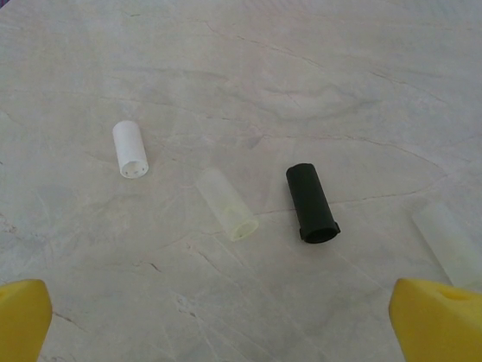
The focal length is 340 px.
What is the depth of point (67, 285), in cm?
15.0
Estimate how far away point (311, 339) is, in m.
0.132
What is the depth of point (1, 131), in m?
0.211
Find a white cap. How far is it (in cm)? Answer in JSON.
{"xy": [128, 139], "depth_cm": 18.6}
